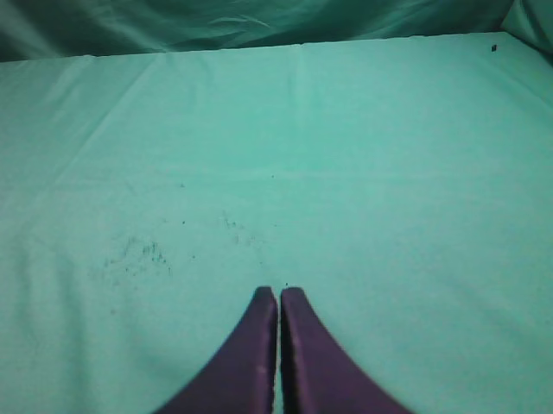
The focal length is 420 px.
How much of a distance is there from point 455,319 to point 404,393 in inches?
2.31

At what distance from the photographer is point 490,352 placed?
0.24 m

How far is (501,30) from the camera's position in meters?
0.60

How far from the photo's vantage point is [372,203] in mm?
349

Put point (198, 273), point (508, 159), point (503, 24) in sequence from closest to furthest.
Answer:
point (198, 273)
point (508, 159)
point (503, 24)

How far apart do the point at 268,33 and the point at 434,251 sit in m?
0.49

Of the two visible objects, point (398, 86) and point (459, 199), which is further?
point (398, 86)

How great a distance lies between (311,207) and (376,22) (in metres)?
0.39

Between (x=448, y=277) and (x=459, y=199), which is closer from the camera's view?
(x=448, y=277)

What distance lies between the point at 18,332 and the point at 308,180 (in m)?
0.25

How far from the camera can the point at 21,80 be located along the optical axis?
0.67 meters

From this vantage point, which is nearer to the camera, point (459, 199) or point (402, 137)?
point (459, 199)

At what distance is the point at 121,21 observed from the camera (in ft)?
2.33

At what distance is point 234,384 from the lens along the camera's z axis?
0.232 feet

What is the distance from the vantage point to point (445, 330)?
25.4 centimetres

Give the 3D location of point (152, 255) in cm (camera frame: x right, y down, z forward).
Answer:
(-9.8, 5.0, 33.2)

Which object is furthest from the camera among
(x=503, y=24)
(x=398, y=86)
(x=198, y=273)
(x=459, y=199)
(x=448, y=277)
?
(x=503, y=24)

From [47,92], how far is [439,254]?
57.6 cm

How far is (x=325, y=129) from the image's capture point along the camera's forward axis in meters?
0.45

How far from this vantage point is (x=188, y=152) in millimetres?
447

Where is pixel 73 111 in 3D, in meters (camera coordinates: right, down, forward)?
(-0.266, -0.104, 0.554)

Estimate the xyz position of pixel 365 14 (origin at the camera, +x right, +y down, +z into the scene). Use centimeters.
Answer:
(12.6, -25.9, 62.2)

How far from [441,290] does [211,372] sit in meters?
0.24
